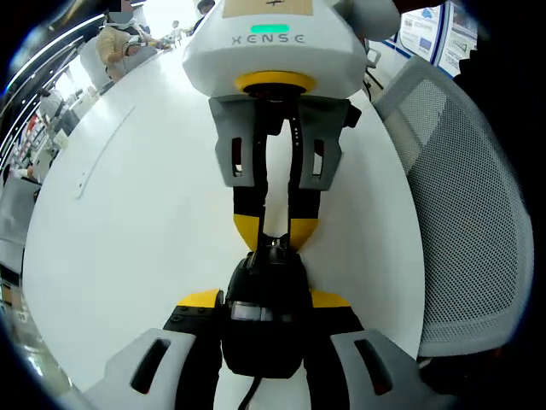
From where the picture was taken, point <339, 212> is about 7 in away.
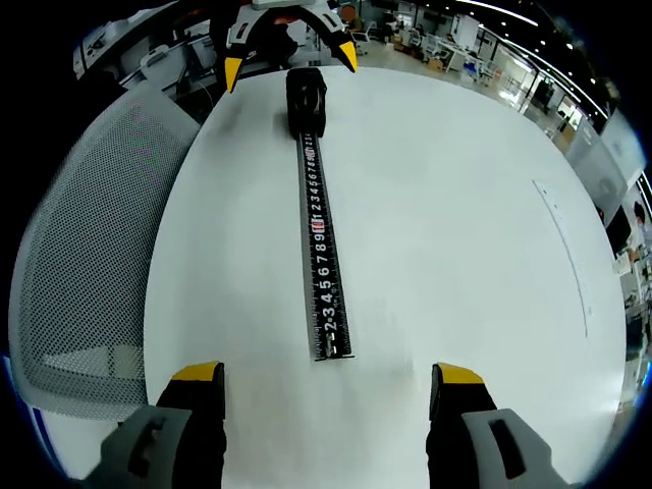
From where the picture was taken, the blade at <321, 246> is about 7 in away.
